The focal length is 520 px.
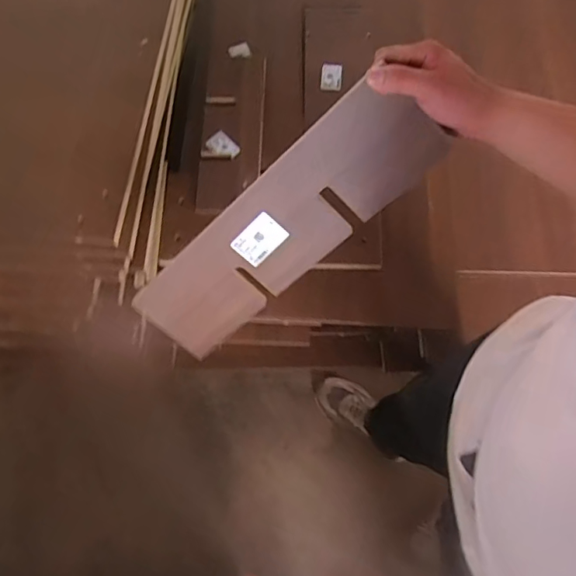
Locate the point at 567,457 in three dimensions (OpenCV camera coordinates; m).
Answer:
(0.162, 0.098, 0.304)

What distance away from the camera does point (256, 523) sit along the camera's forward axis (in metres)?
1.33

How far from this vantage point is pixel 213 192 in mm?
986

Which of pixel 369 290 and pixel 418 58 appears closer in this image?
pixel 418 58

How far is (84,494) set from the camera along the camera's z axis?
4.546 ft

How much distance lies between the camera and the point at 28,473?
54.58 inches

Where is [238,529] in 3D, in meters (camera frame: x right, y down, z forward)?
(-0.122, 0.597, 1.323)

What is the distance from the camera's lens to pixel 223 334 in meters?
0.69

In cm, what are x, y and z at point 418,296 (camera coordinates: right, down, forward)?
(24.6, 1.6, 98.6)

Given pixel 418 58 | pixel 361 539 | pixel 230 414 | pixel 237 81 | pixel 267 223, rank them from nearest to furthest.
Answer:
1. pixel 418 58
2. pixel 267 223
3. pixel 237 81
4. pixel 361 539
5. pixel 230 414

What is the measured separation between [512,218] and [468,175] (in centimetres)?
13.1

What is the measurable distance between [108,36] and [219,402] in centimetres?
93.3

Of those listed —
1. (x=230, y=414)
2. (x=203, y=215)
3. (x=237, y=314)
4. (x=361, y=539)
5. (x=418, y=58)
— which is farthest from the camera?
(x=230, y=414)

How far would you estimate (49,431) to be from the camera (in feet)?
4.58

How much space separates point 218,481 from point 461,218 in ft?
2.89

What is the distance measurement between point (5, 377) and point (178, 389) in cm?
45.7

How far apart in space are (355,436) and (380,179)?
95.9cm

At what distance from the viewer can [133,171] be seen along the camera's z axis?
91.8 centimetres

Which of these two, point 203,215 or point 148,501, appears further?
point 148,501

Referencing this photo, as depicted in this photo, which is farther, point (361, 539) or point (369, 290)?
point (361, 539)

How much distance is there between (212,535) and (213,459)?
0.18m

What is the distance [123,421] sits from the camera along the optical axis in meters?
1.40

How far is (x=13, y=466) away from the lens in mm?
1385
